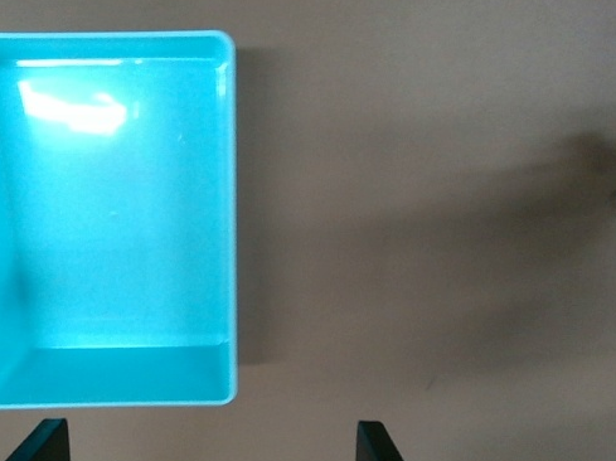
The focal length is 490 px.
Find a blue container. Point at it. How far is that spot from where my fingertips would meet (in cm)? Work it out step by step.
Where the fingertips would meet: at (212, 448), depth ~ 16.4 cm
Blue container: at (81, 147), depth ~ 47.9 cm
Forward = object depth - fingertip depth = 47.9 - 16.4 = 31.5 cm
Right of the fingertips ~ -14.9 cm
Down from the fingertips ~ -17.6 cm
Distance = sqrt(forward**2 + right**2 + down**2) = sqrt(31.5**2 + (-14.9)**2 + (-17.6)**2) = 39.0 cm
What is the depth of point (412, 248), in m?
0.53
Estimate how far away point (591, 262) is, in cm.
53.9
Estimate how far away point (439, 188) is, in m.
0.51
